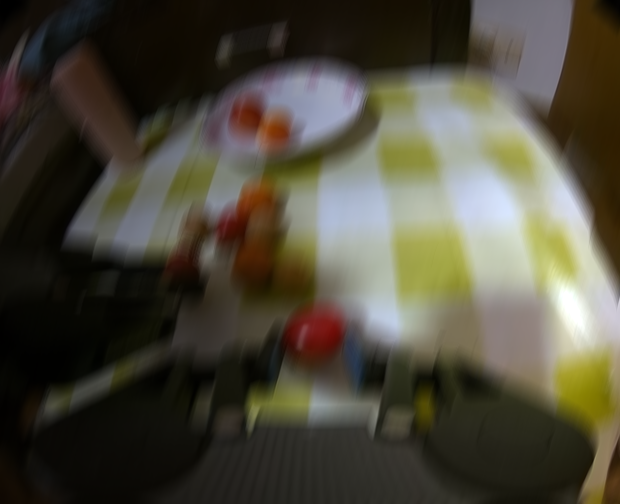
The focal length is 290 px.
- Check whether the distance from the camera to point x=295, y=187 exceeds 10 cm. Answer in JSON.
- {"estimate": true}
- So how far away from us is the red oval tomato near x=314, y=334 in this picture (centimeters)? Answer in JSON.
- {"estimate_cm": 13.8}
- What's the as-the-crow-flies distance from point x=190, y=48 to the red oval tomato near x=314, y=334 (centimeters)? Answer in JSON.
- {"estimate_cm": 41.2}
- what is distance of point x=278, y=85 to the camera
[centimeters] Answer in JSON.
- {"estimate_cm": 32.5}
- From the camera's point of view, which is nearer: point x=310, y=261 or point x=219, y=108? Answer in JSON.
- {"estimate": "point x=310, y=261"}
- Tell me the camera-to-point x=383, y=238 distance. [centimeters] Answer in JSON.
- {"estimate_cm": 21.7}
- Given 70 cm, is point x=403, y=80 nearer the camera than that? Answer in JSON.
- {"estimate": true}
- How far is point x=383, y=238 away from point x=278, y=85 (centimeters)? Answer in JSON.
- {"estimate_cm": 26.4}
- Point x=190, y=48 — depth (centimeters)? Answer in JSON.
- {"estimate_cm": 29.0}
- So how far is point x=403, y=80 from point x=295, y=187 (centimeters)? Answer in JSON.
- {"estimate_cm": 22.8}
